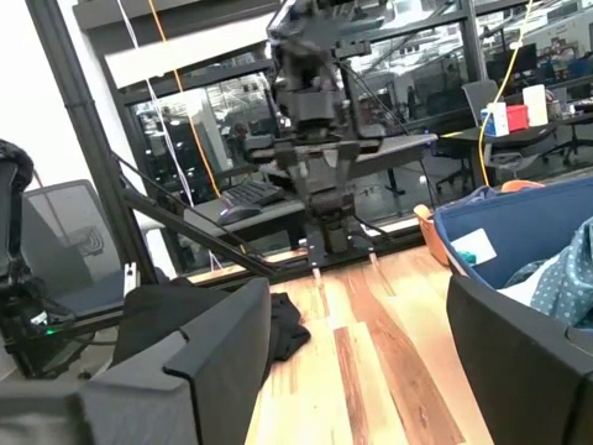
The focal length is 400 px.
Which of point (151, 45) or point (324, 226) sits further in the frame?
point (151, 45)

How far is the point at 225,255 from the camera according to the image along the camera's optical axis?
75.6 centimetres

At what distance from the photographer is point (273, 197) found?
49.44 inches

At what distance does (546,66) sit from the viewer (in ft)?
10.92

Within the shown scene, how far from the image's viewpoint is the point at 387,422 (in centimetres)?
35.1

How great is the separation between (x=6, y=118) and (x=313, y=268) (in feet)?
10.46

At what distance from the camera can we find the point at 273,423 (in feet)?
1.29

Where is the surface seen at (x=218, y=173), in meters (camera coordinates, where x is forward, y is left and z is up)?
(3.536, 0.674, 0.424)

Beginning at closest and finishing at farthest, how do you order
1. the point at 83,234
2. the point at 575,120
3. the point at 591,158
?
the point at 575,120
the point at 83,234
the point at 591,158

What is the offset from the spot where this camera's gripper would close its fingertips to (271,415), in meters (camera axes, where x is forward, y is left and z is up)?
(0.298, 0.044, -0.177)

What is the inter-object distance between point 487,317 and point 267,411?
38.3 centimetres

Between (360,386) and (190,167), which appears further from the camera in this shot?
(190,167)

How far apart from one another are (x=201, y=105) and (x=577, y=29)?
10.799ft

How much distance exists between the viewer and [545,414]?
64 mm

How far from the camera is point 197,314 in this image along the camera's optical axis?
1.914 feet

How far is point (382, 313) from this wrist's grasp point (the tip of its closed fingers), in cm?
45.7

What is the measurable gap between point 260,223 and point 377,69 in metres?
2.92

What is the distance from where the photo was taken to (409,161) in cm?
121.4

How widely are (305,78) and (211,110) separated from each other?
3099mm

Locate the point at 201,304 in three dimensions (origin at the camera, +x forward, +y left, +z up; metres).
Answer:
(0.599, 0.138, -0.121)

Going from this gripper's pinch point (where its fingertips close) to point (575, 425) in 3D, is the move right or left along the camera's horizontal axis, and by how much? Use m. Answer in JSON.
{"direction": "right", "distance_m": 0.024}

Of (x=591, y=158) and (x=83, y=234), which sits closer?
(x=83, y=234)

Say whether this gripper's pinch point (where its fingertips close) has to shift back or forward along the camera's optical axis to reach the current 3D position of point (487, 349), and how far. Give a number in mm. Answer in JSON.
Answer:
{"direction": "back", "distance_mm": 26}

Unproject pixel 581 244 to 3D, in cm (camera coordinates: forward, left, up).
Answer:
(29.9, -22.6, -1.7)

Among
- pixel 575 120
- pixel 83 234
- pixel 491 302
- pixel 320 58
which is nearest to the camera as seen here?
pixel 491 302

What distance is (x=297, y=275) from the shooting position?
764 mm

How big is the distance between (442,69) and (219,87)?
1980mm
